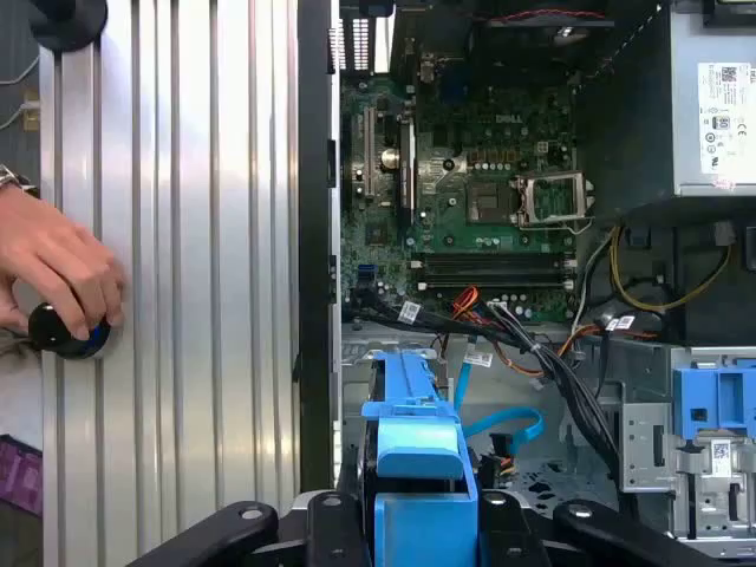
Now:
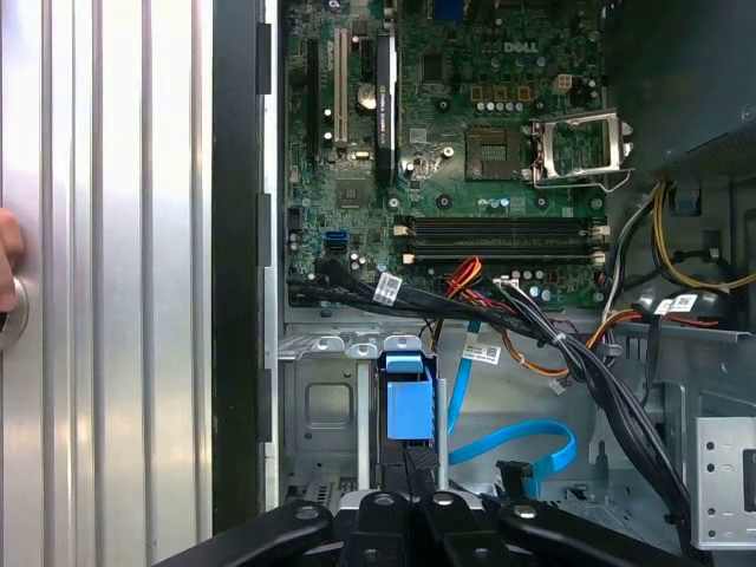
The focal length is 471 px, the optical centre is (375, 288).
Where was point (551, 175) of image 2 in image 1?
[532, 220]
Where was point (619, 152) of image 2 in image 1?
[584, 204]
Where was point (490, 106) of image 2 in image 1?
[485, 166]
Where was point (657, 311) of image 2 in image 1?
[608, 327]
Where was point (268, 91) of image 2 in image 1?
[334, 186]
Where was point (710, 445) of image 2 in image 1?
[631, 422]
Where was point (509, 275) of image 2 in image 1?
[499, 298]
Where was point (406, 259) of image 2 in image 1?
[421, 286]
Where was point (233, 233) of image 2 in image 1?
[313, 283]
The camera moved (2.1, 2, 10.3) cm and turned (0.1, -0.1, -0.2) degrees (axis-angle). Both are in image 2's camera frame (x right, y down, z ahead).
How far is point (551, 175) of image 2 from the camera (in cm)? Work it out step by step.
In image 1: (532, 220)
Lens distortion: small
Corrected for the turn = (532, 220) rotated by (-0.1, 0.1, 0.2) degrees = (533, 221)
Disparity in y = 221 - 175 = 46 px
Pixels from centre = 221 - 288 = -67 px
Depth = (focal length × move down - pixels from centre × move ahead) / disparity = (471 × 2 - (-67) × 10.3) / 46 = (942 - (-690.1)) / 46 = 1632.1 / 46 = 35.5 cm
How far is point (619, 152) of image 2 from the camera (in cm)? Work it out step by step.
In image 1: (584, 204)
Lens distortion: small
Corrected for the turn = (584, 204) rotated by (-0.1, 0.1, 0.2) degrees = (585, 206)
Disparity in y = 206 - 152 = 54 px
Pixels from centre = 206 - 288 = -82 px
Depth = (focal length × move down - pixels from centre × move ahead) / disparity = (471 × 2 - (-82) × 10.3) / 54 = (942 - (-844.6)) / 54 = 1786.6 / 54 = 33.1 cm
